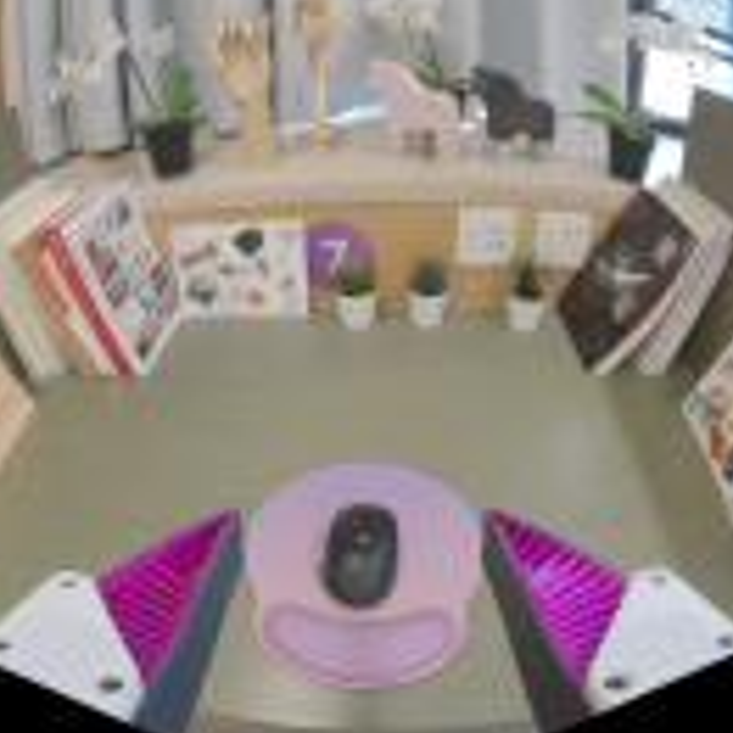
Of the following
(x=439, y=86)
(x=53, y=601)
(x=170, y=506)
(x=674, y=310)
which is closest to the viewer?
(x=53, y=601)

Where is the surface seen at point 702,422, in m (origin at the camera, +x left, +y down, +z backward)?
(-0.437, 0.082, -0.525)

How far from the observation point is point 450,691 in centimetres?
34.0

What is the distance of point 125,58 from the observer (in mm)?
765

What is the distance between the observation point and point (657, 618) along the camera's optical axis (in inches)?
3.12

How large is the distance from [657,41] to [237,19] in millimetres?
594

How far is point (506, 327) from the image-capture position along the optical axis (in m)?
0.724

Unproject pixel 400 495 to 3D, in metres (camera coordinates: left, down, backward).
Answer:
(-0.035, 0.134, -0.496)

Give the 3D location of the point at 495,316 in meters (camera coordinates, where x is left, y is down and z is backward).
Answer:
(-0.202, -0.077, -0.750)

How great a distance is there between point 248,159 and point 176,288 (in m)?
0.238

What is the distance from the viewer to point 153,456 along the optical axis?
0.542 metres

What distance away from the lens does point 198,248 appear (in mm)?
712

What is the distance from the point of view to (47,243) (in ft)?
1.699

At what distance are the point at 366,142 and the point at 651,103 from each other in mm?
903

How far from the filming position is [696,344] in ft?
1.984

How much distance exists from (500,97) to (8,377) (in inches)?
32.52

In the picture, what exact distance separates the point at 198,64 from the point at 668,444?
1096 millimetres

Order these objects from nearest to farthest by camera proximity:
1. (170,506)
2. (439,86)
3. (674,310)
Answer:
(170,506)
(674,310)
(439,86)

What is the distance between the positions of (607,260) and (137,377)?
2.329 feet

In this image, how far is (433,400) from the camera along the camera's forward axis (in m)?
0.611

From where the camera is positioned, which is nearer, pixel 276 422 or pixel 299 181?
pixel 276 422

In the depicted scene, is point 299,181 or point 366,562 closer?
point 366,562

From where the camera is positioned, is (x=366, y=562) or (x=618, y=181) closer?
(x=366, y=562)
